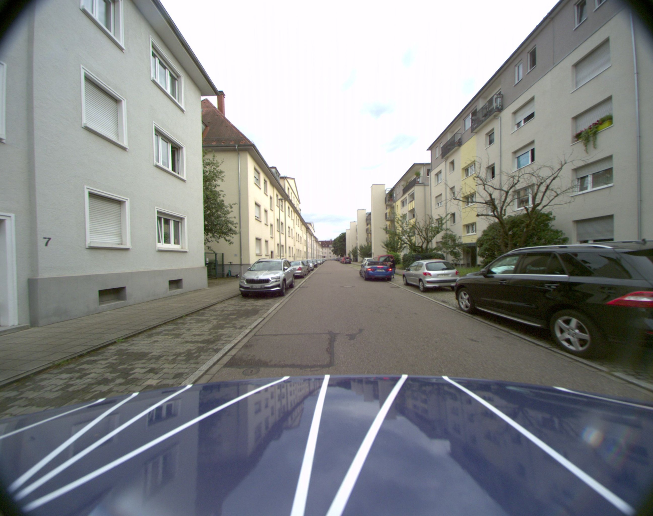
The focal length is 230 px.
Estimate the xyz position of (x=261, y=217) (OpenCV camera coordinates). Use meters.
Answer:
(-6.14, -4.02, 21.38)

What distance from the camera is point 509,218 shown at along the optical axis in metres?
14.6

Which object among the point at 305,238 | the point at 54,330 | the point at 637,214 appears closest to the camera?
the point at 54,330

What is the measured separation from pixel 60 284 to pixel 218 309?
3714 millimetres

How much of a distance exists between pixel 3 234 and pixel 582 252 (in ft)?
68.5

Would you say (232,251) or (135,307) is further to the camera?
(232,251)

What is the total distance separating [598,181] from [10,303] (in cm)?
2178

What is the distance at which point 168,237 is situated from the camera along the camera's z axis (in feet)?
30.6

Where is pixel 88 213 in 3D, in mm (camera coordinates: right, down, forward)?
(-6468, -1279, 6197)

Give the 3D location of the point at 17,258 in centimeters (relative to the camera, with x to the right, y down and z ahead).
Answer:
(-643, -4, 475)

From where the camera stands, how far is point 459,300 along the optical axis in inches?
264

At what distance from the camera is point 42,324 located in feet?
16.3

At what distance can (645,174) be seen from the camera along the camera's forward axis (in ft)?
30.9

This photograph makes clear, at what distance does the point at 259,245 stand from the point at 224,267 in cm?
406

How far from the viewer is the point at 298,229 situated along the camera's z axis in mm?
43980

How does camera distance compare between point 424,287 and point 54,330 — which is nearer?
point 54,330

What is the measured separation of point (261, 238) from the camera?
69.3 feet

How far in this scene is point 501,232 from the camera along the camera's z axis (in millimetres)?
12651

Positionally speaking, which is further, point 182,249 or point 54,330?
point 182,249

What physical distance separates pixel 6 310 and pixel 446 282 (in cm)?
1265

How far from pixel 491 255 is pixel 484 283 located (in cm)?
998

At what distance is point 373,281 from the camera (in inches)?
586

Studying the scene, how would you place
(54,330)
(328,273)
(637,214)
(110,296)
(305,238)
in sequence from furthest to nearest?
(305,238), (328,273), (637,214), (110,296), (54,330)
